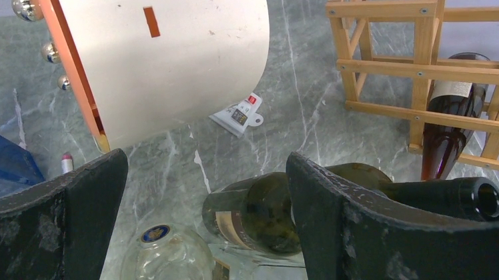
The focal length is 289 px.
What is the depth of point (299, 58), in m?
0.547
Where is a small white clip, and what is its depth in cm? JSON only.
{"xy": [239, 115], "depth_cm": 47.1}
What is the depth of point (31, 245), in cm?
7.2
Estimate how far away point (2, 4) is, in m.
0.409
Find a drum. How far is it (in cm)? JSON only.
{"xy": [162, 40], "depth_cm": 21.9}
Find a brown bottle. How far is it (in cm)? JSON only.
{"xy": [449, 104], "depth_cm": 49.5}
